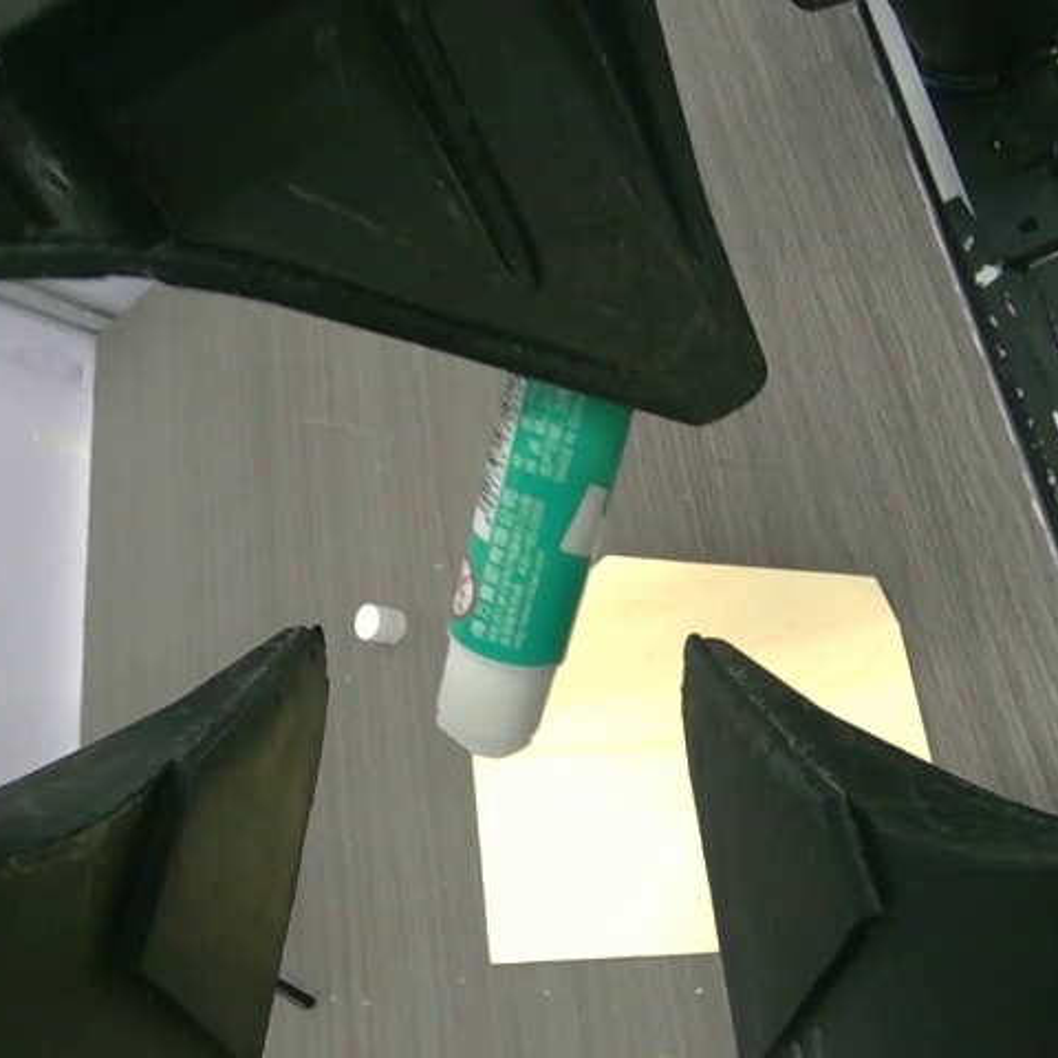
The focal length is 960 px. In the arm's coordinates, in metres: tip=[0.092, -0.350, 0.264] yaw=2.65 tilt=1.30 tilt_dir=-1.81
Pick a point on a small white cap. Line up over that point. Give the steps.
Small white cap: pixel (494, 693)
Spot straight below the gripper: (501, 649)
Error right in the picture ≈ 0.000 m
Error up in the picture ≈ -0.007 m
Picture right, in the arm's axes = (cos(yaw), sin(yaw)) = (cos(2.65), sin(2.65)) = (-0.882, 0.472)
Picture up, in the arm's axes = (-sin(yaw), cos(yaw)) = (-0.472, -0.882)
Move = error right · picture right + error up · picture up = 0.000 · (-0.882, 0.472) + (-0.007) · (-0.472, -0.882) = (0.003, 0.006) m
Goal = tip + move = (0.092, -0.350) + (0.003, 0.006) = (0.095, -0.344) m
Length of the move = √(0.003² + 0.006²) = 0.007 m
Lined up to begin with (within 0.02 m)? 0.007 < 0.02, so yes
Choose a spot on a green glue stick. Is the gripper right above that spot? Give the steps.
Green glue stick: pixel (560, 439)
Spot straight below the gripper: (501, 649)
Error right in the picture ≈ 0.023 m
Error up in the picture ≈ 0.024 m
Picture right, in the arm's axes = (cos(yaw), sin(yaw)) = (cos(2.65), sin(2.65)) = (-0.882, 0.472)
Picture up, in the arm's axes = (-sin(yaw), cos(yaw)) = (-0.472, -0.882)
Move = error right · picture right + error up · picture up = 0.023 · (-0.882, 0.472) + 0.024 · (-0.472, -0.882) = (-0.032, -0.010) m
Goal = tip + move = (0.092, -0.350) + (-0.032, -0.010) = (0.060, -0.360) m
Length of the move = √((-0.032)² + (-0.010)²) = 0.034 m
Lined up (within 0.02 m)? 0.034 ≥ 0.02, so no
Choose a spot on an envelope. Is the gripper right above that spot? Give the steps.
Envelope: pixel (591, 869)
Spot straight below the gripper: (501, 649)
Error right in the picture ≈ -0.172 m (measured parallel to the ground, though from here the point appears right of the landing spot)
Error up in the picture ≈ -0.035 m
Picture right, in the arm's axes = (cos(yaw), sin(yaw)) = (cos(2.65), sin(2.65)) = (-0.882, 0.472)
Picture up, in the arm's axes = (-sin(yaw), cos(yaw)) = (-0.472, -0.882)
Move = error right · picture right + error up · picture up = -0.172 · (-0.882, 0.472) + (-0.035) · (-0.472, -0.882) = (0.168, -0.050) m
Goal = tip + move = (0.092, -0.350) + (0.168, -0.050) = (0.260, -0.400) m
Length of the move = √(0.168² + (-0.050)²) = 0.175 m
Lined up (within 0.02 m)? 0.175 ≥ 0.02, so no
